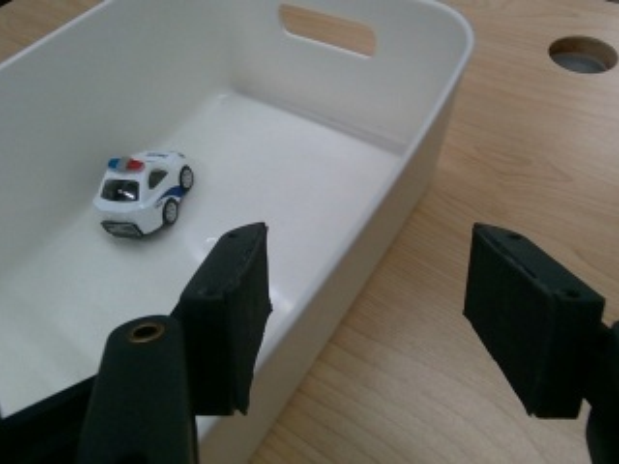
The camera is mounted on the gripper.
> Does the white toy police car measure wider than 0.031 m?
Yes.
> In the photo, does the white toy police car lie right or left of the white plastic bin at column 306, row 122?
Left.
